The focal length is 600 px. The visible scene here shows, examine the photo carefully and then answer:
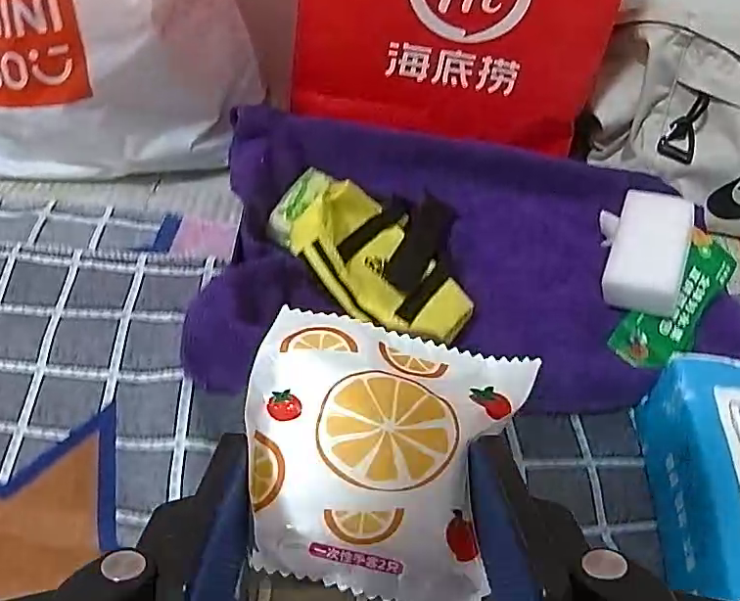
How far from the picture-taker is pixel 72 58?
0.297 metres

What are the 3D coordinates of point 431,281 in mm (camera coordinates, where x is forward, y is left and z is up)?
(340, -35, 11)

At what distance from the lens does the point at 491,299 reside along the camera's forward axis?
14.69 inches

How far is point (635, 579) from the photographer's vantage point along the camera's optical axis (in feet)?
0.233

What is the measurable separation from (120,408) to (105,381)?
2.0 centimetres

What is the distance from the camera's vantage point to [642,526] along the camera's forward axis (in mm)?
281

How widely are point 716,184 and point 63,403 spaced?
51.1 cm

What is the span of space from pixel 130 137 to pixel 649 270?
344 mm

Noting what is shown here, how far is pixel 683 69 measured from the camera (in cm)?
41.8

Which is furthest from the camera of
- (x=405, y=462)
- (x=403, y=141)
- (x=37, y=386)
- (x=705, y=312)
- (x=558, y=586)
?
(x=403, y=141)

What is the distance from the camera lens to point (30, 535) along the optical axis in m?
0.223

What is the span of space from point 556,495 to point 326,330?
0.681 ft

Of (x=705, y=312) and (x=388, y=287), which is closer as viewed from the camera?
(x=388, y=287)

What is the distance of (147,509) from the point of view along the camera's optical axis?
246mm

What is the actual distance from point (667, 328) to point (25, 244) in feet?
1.380

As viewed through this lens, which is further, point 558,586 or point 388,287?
point 388,287

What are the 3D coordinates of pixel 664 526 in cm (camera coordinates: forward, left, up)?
(27.4, -15.5, -11.8)

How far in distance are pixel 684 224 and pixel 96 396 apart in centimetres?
37.1

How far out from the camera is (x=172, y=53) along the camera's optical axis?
1.055ft

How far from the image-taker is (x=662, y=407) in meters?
0.297

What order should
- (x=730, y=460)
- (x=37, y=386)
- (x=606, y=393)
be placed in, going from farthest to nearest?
(x=606, y=393)
(x=37, y=386)
(x=730, y=460)

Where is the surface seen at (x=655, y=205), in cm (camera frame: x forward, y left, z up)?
(37.4, -19.5, 6.5)

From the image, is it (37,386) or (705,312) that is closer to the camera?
(37,386)
